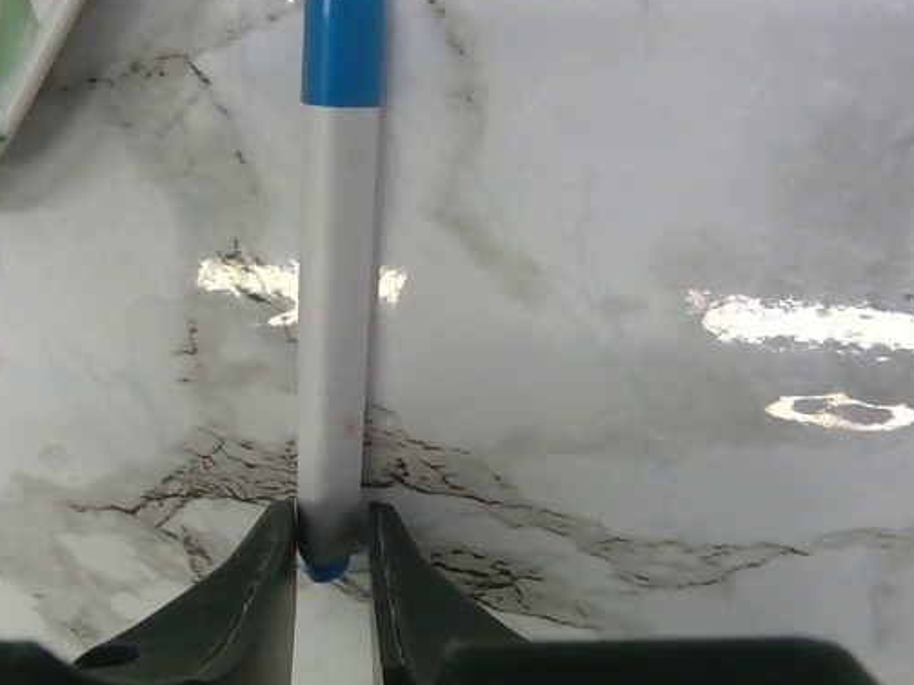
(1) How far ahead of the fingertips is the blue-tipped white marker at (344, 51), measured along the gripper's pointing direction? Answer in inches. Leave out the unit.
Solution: 1.3
